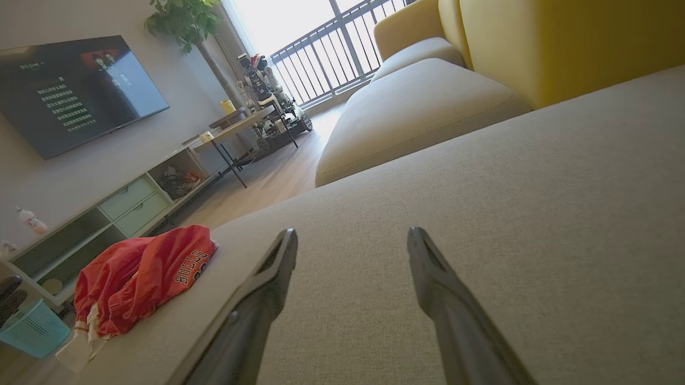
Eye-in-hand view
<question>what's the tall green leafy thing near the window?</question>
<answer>it's a houseplant.</answer>
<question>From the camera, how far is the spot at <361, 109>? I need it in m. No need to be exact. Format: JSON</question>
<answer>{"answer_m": 1.11}</answer>
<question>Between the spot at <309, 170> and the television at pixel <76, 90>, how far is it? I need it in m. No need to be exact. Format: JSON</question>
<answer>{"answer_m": 1.99}</answer>
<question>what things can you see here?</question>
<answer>i can see a sofa, a red jersey, a tv, a low cabinet, a small table, a plant, a blue-green bin or basket and a window with a railing.</answer>
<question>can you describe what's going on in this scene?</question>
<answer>it's a living room seen at a tilt from a gripper hovering over a light-coloured sofa. some clothing is lying on the sofa's edge, with a low cabinet and a wall-mounted screen beyond it. at the back there's a tall plant and a big window with a railing outside.</answer>
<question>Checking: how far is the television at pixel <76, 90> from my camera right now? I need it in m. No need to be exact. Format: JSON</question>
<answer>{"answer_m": 2.18}</answer>
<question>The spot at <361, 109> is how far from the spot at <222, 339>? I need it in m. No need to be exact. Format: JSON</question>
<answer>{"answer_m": 1.11}</answer>
